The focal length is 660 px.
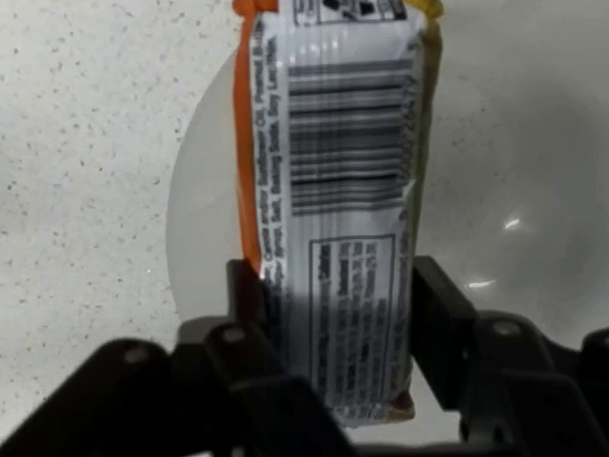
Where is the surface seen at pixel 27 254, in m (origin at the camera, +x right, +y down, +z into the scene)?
(-0.139, 0.013, 0.315)

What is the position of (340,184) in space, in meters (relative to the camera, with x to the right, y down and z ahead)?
(0.007, -0.009, 0.142)

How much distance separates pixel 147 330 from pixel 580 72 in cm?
22.5

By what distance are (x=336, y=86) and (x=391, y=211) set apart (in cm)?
3.0

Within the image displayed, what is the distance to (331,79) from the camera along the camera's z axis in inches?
5.20

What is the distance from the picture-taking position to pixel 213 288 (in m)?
0.235

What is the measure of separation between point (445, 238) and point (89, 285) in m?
0.177

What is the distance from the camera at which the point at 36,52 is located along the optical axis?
28.5cm

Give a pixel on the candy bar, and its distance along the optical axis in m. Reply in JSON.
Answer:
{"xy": [345, 138], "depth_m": 0.138}

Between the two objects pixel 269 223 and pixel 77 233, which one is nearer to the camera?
pixel 269 223

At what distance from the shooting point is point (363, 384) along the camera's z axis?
163 millimetres

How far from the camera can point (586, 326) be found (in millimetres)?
295

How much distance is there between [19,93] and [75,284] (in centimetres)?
9.8

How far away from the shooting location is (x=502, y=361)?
0.379 ft

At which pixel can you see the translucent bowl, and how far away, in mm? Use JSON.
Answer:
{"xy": [586, 138], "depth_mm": 291}

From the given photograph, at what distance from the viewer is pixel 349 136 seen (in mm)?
137

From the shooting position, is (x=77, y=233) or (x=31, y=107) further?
(x=77, y=233)

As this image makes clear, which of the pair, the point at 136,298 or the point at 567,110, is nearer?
the point at 567,110

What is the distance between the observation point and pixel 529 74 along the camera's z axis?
0.300m
